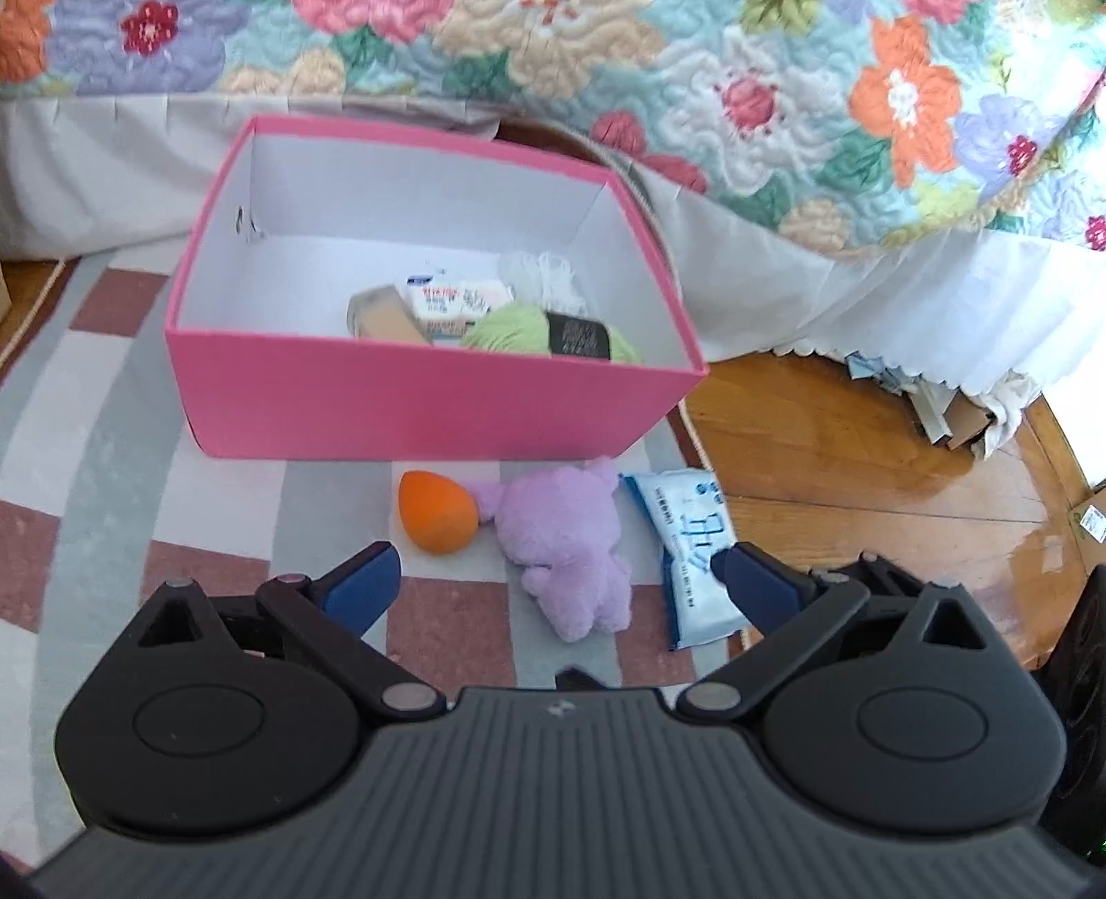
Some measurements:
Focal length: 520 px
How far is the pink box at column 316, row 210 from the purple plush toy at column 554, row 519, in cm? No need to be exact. 29 centimetres
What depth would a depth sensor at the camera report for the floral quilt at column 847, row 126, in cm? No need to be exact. 29 centimetres
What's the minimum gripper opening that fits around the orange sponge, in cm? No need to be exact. 4 centimetres
